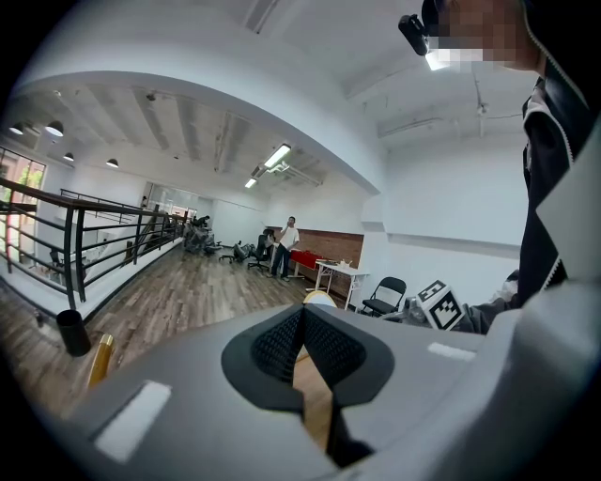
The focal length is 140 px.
measured depth of the surface at (420, 267)	1.73 m
the surface at (256, 161) distance from lens	4.19 m
3D dist the surface at (170, 244) to the surface at (420, 267)	6.05 m
closest between the surface at (216, 184) and the surface at (247, 143)	the surface at (247, 143)
less depth (the surface at (256, 280) vs the surface at (170, 244))	the surface at (256, 280)
